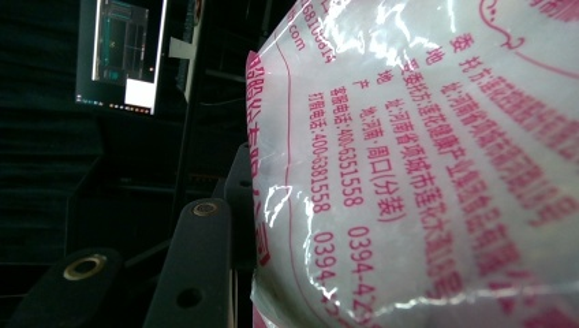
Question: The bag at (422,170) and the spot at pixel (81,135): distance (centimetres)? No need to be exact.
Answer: About 192 cm.

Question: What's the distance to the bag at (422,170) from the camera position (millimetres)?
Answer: About 73 mm.

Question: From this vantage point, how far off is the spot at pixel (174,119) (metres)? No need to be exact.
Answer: About 1.60 m.

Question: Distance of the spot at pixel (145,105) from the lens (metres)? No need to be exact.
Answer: About 1.47 m.

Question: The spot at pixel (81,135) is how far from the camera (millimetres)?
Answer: About 1596 mm.

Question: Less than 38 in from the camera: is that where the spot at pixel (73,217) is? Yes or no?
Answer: No.

